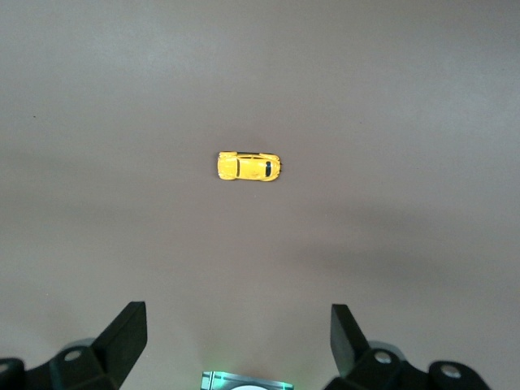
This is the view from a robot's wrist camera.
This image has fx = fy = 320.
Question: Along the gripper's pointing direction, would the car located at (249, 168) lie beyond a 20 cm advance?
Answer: yes

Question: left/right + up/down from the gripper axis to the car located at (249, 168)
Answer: left: 0.6 cm; up: 6.4 cm

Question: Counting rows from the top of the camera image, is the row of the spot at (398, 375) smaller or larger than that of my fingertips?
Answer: larger

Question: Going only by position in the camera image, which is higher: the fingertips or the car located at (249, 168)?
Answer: the car located at (249, 168)

